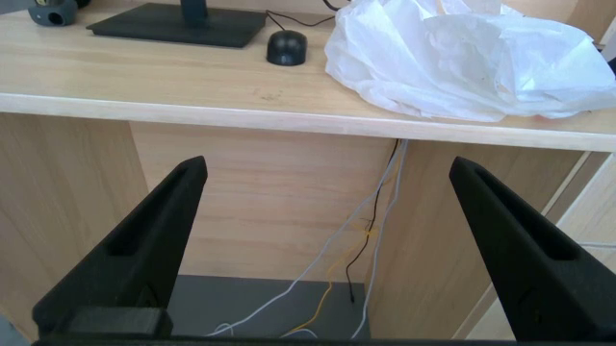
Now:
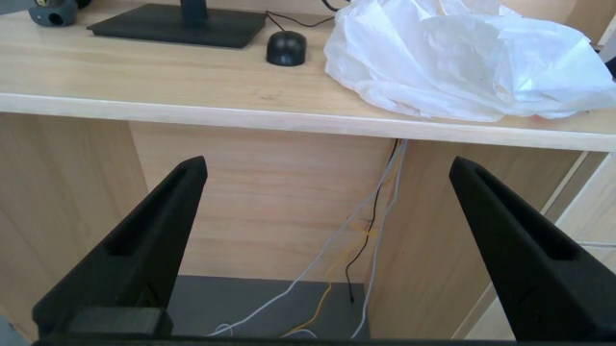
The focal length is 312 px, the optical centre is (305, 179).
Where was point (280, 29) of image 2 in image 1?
[280, 28]
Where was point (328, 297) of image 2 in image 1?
[329, 297]
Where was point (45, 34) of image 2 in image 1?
[45, 33]
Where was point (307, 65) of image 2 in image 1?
[307, 65]
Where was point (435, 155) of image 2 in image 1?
[435, 155]
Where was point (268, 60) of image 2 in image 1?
[268, 59]
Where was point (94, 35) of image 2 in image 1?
[94, 34]
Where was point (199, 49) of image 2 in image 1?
[199, 49]
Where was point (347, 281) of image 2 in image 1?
[348, 280]
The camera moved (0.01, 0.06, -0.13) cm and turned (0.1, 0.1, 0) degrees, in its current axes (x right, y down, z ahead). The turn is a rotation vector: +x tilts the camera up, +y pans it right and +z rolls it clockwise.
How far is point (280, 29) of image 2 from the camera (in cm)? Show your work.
Match in image 1: (280, 28)
Lens distortion: small
Corrected for the turn = (280, 28) rotated by (-0.1, -0.1, 0) degrees = (279, 29)
Parallax in x = 279 - 280 = -1 px, too small to triangulate
Estimated depth: about 52.9 cm
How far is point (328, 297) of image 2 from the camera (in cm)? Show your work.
Match in image 1: (329, 297)
Lens distortion: small
Corrected for the turn = (329, 297) rotated by (-0.1, -0.1, 0) degrees = (328, 298)
Parallax in y = 298 - 297 = 1 px, too small to triangulate
Estimated depth: about 108.3 cm
